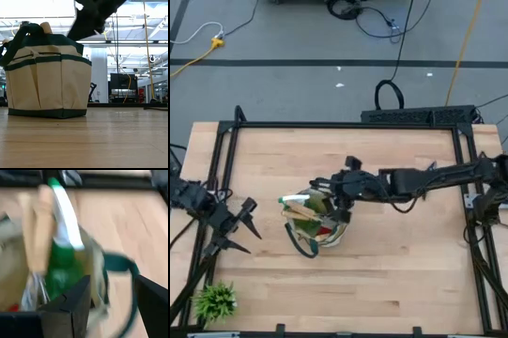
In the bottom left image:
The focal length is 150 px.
TCP correction for the wooden handle at pixel [38, 230] (mm; positive means right and up):
(-78, 21)
the green spray bottle at pixel [61, 258] lateral side:
left
TCP to the wooden handle at pixel [38, 230] along tool axis (mm):
74
